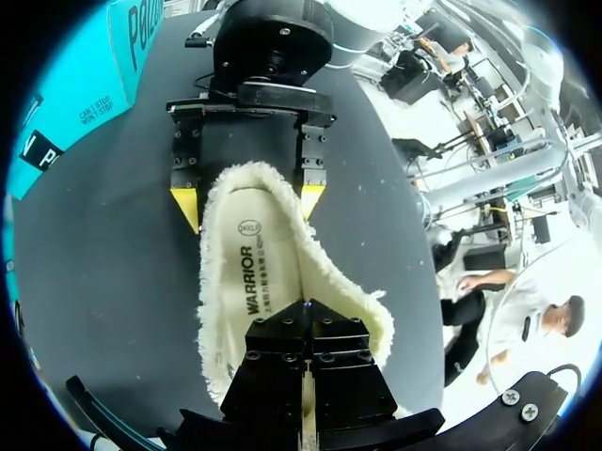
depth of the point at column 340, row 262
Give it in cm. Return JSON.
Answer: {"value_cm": 19.9}
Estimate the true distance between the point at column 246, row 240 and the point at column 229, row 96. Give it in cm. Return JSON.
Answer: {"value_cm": 11.0}
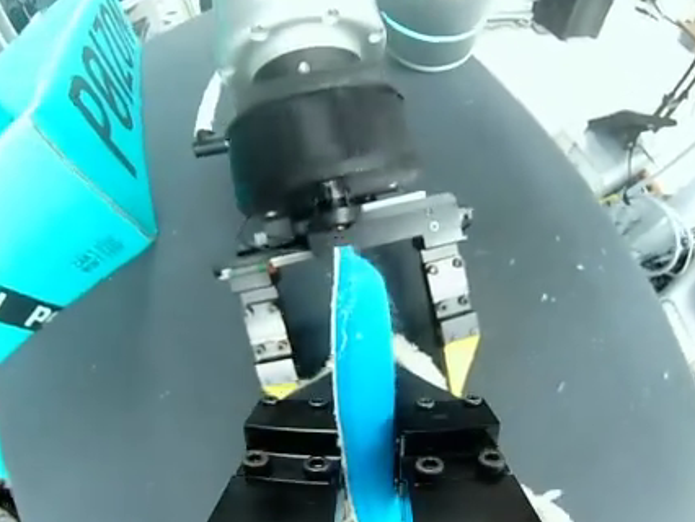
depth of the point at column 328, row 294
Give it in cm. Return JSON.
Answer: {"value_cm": 22.7}
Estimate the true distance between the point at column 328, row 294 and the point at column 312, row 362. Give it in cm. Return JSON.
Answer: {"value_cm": 4.6}
